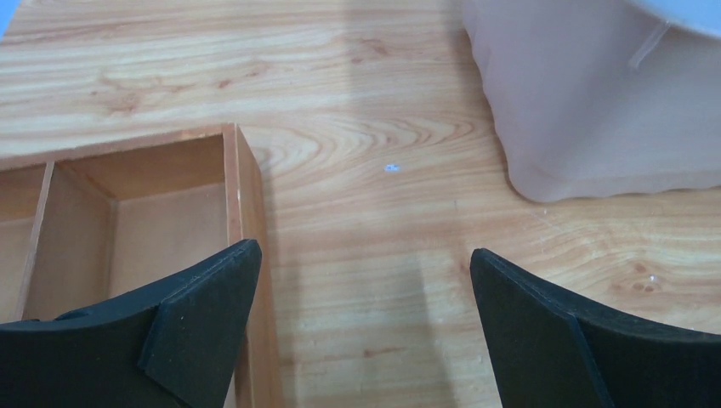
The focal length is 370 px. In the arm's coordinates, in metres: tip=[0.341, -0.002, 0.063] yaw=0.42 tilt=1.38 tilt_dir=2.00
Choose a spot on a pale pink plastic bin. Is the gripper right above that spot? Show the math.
Pale pink plastic bin: pixel (587, 102)
Where the gripper would land: (369, 290)
Error right in the picture ≈ 0.082 m
Error up in the picture ≈ 0.044 m
Picture right, in the arm's axes = (cos(yaw), sin(yaw)) = (cos(0.42), sin(0.42)) = (0.913, 0.408)
Picture up, in the arm's axes = (-sin(yaw), cos(yaw)) = (-0.408, 0.913)
Move = error right · picture right + error up · picture up = 0.082 · (0.913, 0.408) + 0.044 · (-0.408, 0.913) = (0.057, 0.074) m
Goal = tip + move = (0.341, -0.002) + (0.057, 0.074) = (0.398, 0.072) m
Length of the move = √(0.057² + 0.074²) = 0.093 m
Lined up (within 0.02 m)? 0.093 ≥ 0.02, so no
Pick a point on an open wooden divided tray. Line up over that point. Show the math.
Open wooden divided tray: pixel (241, 188)
Where the gripper would land: (369, 290)
Error right in the picture ≈ -0.059 m
Error up in the picture ≈ 0.034 m
Picture right, in the arm's axes = (cos(yaw), sin(yaw)) = (cos(0.42), sin(0.42)) = (0.913, 0.408)
Picture up, in the arm's axes = (-sin(yaw), cos(yaw)) = (-0.408, 0.913)
Move = error right · picture right + error up · picture up = -0.059 · (0.913, 0.408) + 0.034 · (-0.408, 0.913) = (-0.068, 0.007) m
Goal = tip + move = (0.341, -0.002) + (-0.068, 0.007) = (0.273, 0.005) m
Length of the move = √((-0.068)² + 0.007²) = 0.068 m
Lined up before moving (within 0.02 m)? 0.068 ≥ 0.02, so no
